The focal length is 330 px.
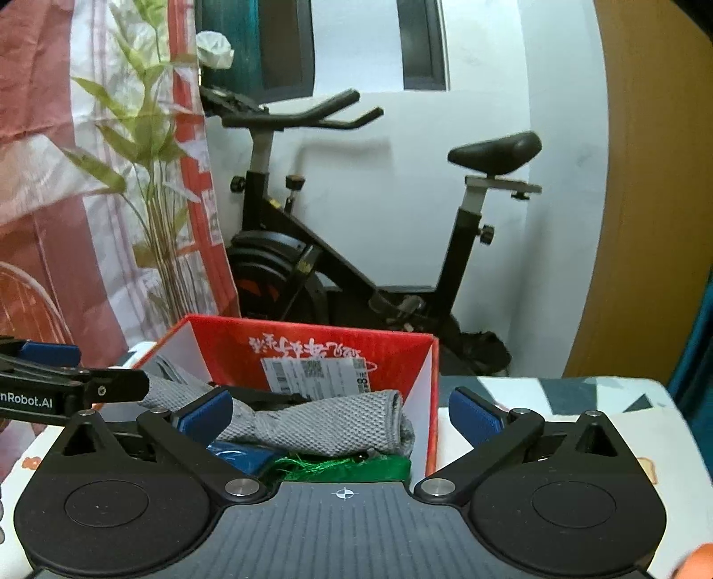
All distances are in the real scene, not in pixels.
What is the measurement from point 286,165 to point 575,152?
3.055 feet

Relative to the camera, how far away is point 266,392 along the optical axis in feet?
1.367

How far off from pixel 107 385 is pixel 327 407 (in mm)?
176

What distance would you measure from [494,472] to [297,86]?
4.502 ft

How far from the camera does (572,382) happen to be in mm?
417

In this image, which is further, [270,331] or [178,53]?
[178,53]

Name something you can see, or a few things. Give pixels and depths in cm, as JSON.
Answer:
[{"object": "leafy plant", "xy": [147, 178], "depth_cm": 56.3}]

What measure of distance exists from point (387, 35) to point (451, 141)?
499 mm

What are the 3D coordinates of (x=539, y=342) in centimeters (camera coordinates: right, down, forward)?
(58.1, 9.1, 84.4)

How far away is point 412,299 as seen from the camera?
0.761 metres

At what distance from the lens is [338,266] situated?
93.9 cm

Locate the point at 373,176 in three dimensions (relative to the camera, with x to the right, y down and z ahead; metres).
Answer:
(0.112, -0.456, 1.055)

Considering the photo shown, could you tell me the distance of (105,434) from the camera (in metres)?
0.064

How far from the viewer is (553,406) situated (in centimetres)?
38.0

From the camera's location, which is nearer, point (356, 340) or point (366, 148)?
point (356, 340)

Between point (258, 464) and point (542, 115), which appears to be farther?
point (542, 115)

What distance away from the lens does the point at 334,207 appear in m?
1.137

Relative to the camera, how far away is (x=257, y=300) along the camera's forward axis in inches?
40.73
